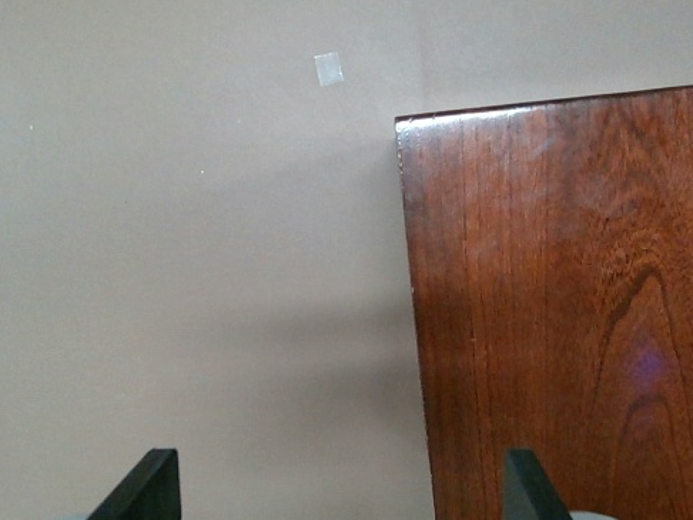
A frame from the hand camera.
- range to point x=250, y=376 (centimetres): 61.1
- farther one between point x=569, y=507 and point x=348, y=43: point x=348, y=43
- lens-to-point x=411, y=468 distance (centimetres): 61.1
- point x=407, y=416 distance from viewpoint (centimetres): 60.2
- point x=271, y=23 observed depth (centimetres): 55.2
